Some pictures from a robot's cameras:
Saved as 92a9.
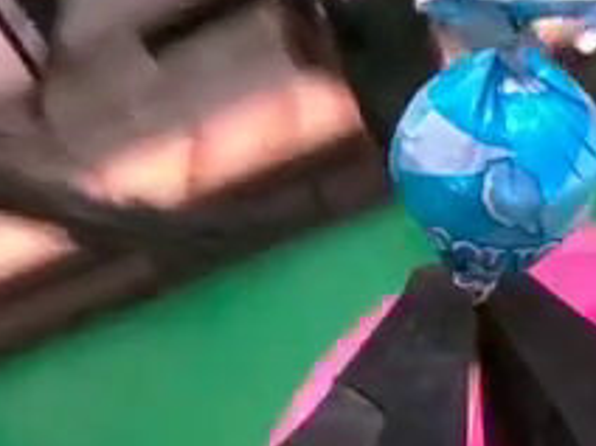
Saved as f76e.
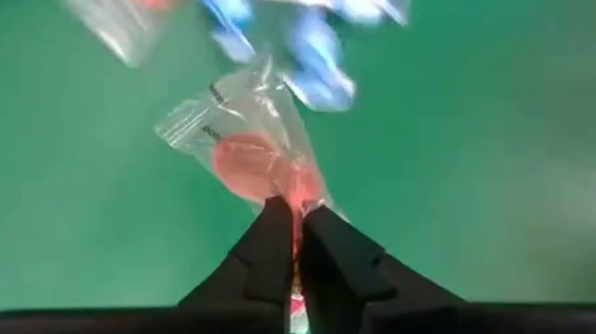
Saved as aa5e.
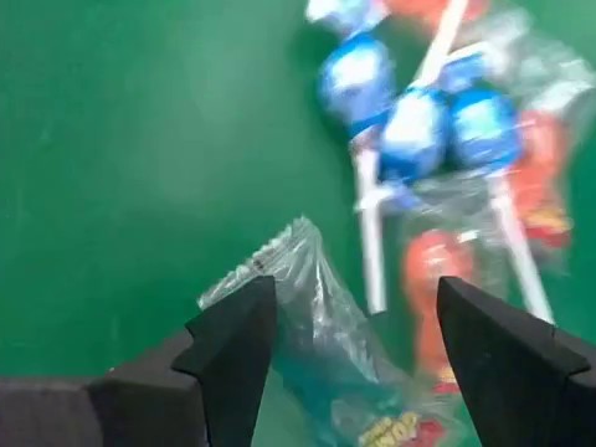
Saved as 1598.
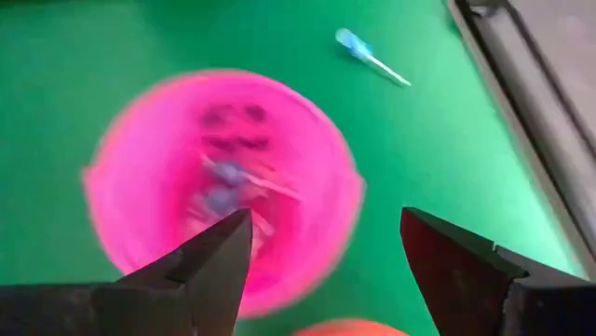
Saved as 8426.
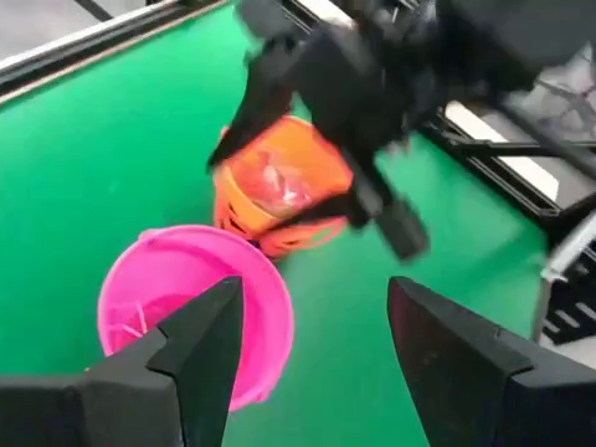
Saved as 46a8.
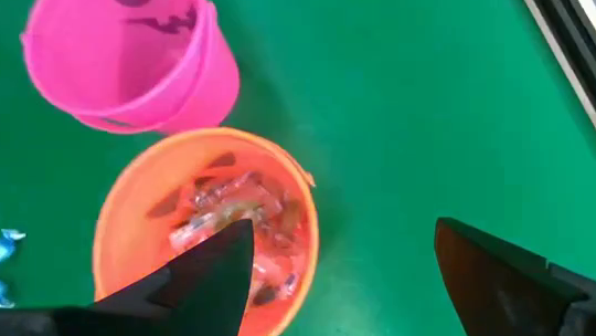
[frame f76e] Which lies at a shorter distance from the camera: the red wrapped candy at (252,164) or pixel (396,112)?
The red wrapped candy at (252,164) is closer to the camera.
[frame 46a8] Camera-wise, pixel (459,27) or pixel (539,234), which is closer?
Going with pixel (539,234).
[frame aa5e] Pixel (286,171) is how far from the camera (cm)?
About 12.1 cm.
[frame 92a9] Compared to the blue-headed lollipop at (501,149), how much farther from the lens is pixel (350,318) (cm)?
37.3 cm, approximately.
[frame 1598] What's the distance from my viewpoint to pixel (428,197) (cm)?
31.9 cm from the camera.
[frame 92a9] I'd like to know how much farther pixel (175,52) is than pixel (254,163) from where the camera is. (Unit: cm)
By about 23.6 cm.
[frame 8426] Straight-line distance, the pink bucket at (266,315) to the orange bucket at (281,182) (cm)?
Around 15.6 cm, point to point.
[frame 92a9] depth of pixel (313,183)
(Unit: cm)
Around 55.5 cm.
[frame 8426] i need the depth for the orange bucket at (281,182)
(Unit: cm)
44.7 cm or so.
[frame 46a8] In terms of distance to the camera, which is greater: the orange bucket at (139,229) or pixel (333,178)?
Pixel (333,178), by depth.
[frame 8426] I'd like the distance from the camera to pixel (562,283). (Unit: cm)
I'd say 79.0 cm.
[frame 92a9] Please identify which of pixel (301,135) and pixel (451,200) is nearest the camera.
That would be pixel (451,200).
